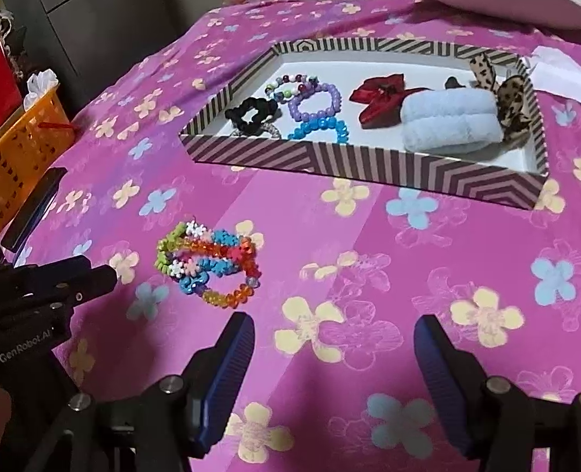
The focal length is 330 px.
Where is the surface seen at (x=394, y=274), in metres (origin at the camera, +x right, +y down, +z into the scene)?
(0.067, 0.025, 0.204)

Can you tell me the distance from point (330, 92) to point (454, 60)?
6.46 inches

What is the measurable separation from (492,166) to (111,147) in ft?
1.566

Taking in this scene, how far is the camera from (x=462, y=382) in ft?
0.239

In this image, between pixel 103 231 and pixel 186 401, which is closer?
pixel 186 401

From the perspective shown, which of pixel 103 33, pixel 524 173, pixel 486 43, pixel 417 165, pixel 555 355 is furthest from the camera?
pixel 103 33

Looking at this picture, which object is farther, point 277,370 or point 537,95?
point 537,95

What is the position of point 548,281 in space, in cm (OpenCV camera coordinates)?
(16.7, 3.0, 16.5)

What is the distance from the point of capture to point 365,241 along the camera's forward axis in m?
0.225

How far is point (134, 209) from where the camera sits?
32.4 cm

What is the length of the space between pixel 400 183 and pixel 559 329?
0.158 metres

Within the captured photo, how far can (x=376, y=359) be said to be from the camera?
0.573 feet

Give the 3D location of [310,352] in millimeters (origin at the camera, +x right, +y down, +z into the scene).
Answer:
(11, 70, 188)

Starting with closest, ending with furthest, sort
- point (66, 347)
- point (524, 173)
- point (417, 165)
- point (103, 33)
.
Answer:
point (524, 173) → point (417, 165) → point (66, 347) → point (103, 33)

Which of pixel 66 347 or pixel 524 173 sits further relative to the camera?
pixel 66 347

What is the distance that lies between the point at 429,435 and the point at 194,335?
163mm

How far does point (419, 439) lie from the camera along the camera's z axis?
14.0 cm

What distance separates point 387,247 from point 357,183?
0.067 metres

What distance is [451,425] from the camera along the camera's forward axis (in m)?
0.069

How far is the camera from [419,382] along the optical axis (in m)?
0.159

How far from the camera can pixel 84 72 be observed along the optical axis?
1.018 meters

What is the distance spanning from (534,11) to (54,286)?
707mm

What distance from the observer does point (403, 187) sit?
245 millimetres
